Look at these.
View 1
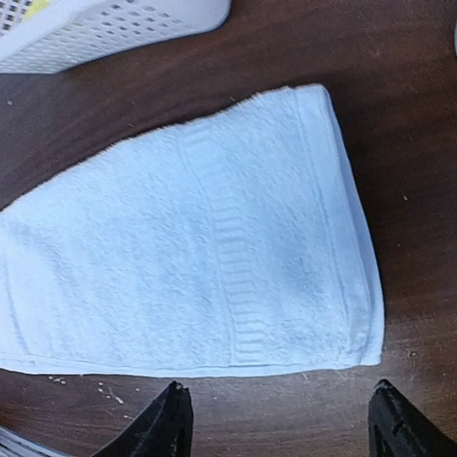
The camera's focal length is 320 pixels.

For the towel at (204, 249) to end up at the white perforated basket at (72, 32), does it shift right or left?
left
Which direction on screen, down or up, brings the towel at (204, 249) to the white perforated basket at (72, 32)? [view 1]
up
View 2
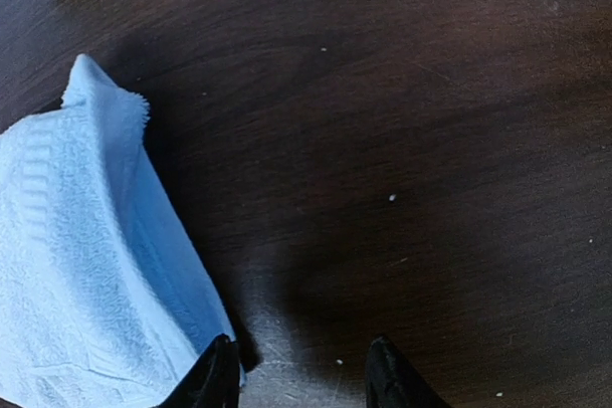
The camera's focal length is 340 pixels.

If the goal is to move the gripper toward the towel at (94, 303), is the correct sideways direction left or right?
left
